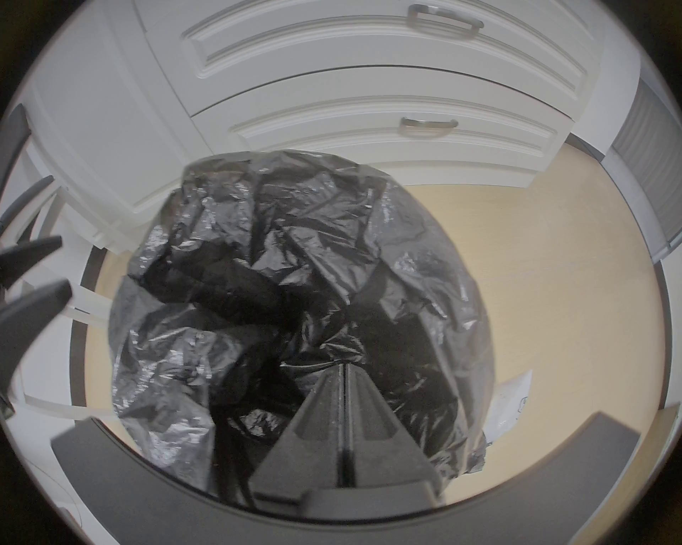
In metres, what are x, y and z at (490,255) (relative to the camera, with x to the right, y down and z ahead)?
(0.311, -0.037, 0.320)

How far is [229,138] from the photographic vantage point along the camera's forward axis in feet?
0.816

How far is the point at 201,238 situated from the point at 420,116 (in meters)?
0.365

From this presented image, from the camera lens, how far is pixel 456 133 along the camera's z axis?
264 millimetres

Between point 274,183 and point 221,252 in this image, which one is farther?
point 221,252

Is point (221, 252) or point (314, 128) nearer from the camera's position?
point (221, 252)

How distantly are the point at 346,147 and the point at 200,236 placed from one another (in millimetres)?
304

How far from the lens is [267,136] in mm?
261

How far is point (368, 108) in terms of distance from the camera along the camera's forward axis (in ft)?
0.769

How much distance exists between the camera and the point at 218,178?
97 millimetres

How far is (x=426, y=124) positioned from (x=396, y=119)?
0.056 m

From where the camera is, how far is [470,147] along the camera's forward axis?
0.288 metres

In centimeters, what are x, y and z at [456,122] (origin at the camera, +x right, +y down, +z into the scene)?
(20.9, -27.2, 23.9)

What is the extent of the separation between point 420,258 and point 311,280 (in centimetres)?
7.8

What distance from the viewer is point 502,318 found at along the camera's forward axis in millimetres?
269

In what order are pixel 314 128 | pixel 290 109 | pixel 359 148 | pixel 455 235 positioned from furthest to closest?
pixel 455 235 > pixel 359 148 > pixel 314 128 > pixel 290 109

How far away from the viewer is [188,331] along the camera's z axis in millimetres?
95

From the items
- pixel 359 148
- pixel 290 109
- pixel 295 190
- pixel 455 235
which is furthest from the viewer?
pixel 455 235

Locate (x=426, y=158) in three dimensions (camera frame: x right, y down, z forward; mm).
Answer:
(177, -238, 323)

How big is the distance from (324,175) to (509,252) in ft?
1.440

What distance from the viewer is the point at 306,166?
9.3 centimetres

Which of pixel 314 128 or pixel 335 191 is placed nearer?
pixel 335 191

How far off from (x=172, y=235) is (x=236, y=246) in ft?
0.168
